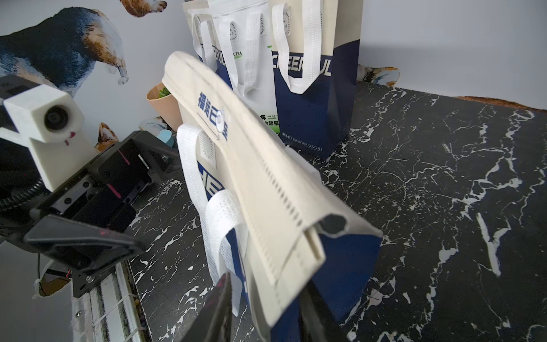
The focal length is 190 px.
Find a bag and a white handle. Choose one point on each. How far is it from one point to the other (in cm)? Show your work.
Bag: pixel (314, 90), depth ≈ 30.6 cm
White handle: pixel (297, 84), depth ≈ 30.1 cm
Difference across the image ≈ 2.9 cm
Depth difference = 30.6 - 30.1 = 0.5 cm
Total distance = sqrt(difference across the image^2 + depth difference^2) = sqrt(2.9^2 + 0.5^2) = 2.9 cm
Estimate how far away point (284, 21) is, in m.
0.281
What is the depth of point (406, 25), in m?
0.431
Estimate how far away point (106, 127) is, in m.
0.592
